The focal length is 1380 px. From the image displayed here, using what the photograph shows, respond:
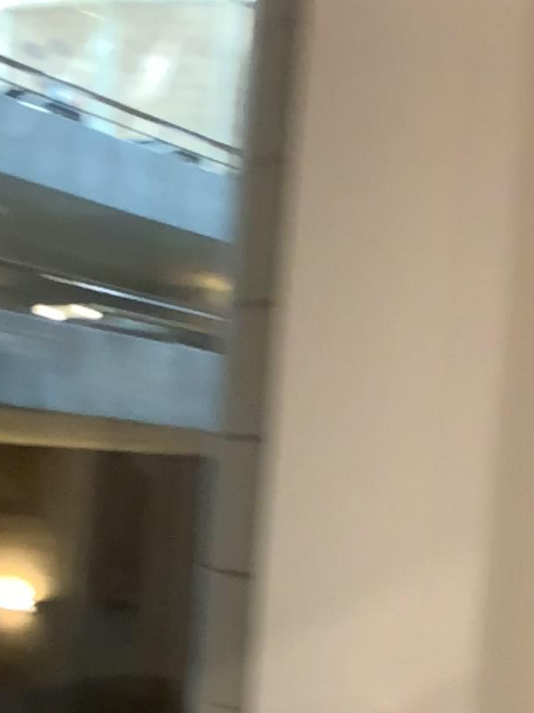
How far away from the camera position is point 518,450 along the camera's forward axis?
4.00 metres

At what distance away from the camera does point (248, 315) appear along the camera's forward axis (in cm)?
405

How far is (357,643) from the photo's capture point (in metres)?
3.79

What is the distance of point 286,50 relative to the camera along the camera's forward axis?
13.3ft

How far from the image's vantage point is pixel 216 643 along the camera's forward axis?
13.1 feet

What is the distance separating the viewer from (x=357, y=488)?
3.85 meters

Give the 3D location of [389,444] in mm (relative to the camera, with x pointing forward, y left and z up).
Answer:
(3837, -336, -242)

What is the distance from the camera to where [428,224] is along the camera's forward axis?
388cm

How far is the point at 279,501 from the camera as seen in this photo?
12.8 ft

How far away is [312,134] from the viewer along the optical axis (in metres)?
4.01
